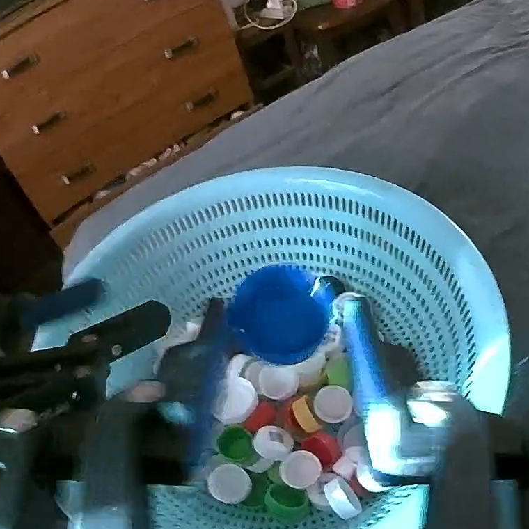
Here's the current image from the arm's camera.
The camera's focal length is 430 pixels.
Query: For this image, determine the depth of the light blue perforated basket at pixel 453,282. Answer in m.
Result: Its depth is about 0.281 metres.
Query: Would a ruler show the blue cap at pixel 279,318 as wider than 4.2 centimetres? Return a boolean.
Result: false
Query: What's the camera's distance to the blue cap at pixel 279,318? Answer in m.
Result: 0.119 metres.
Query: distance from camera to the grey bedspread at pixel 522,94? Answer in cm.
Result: 58.1 centimetres, roughly.
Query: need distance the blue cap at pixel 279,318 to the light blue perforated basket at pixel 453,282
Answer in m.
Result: It comes to 0.206 metres.
